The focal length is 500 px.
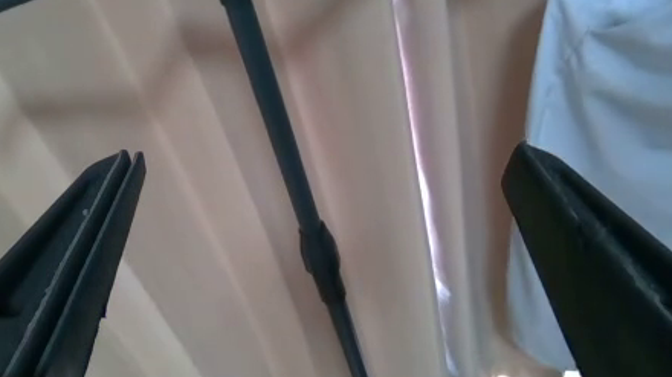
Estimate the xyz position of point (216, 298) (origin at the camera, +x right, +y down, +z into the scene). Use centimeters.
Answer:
(-17.5, 16.0, 71.6)

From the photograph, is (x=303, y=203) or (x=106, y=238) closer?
(x=106, y=238)

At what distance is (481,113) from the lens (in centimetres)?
64.4

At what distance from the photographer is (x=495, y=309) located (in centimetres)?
86.9

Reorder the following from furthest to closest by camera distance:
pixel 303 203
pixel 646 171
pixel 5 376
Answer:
pixel 646 171 > pixel 303 203 > pixel 5 376

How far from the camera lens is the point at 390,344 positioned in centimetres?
90.9

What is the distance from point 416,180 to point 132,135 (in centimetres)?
34.5

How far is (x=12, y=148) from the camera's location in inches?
18.99

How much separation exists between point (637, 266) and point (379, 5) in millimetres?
418

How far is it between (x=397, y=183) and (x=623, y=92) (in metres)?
0.256

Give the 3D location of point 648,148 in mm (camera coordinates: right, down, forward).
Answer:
(313, -40, 537)

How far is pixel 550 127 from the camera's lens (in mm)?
574

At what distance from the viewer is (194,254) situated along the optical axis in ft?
2.157

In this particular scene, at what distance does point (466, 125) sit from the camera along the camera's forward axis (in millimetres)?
642

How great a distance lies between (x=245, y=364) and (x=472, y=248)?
0.412 meters

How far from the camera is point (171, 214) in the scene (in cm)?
60.7

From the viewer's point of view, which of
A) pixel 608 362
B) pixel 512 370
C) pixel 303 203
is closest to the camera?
pixel 608 362

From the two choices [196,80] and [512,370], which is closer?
[196,80]

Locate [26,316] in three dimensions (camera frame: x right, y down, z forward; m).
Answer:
(-0.065, 0.027, 0.099)

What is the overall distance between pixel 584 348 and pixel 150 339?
2.304ft

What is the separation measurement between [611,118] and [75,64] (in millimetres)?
536

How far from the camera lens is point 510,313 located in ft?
2.798

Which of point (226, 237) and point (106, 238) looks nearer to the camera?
point (106, 238)
